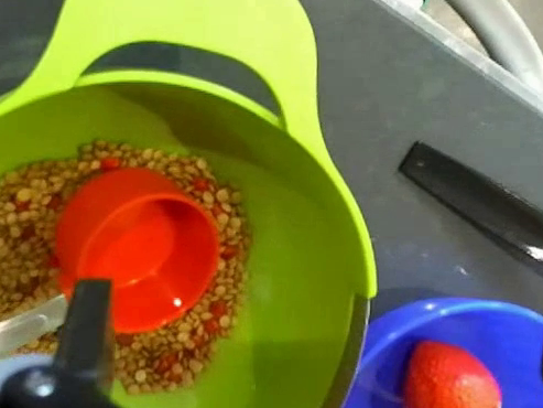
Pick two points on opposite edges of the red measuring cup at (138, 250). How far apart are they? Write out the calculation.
Real size ≈ 6.9 cm
Edge pixels: (69, 199), (200, 297)
Apparent size = sqrt((200 - 69)^2 + (297 - 199)^2) = 164 px
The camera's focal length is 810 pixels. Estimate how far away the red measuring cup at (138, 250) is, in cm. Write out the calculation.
Depth = focal length * real size / apparent size = 810 * 6.9 / 164 = 34.1 cm
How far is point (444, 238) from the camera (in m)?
0.404
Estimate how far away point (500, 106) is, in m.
0.385
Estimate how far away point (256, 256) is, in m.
0.361
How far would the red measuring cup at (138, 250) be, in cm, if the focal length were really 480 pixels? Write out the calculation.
Depth = focal length * real size / apparent size = 480 * 6.9 / 164 = 20.2 cm
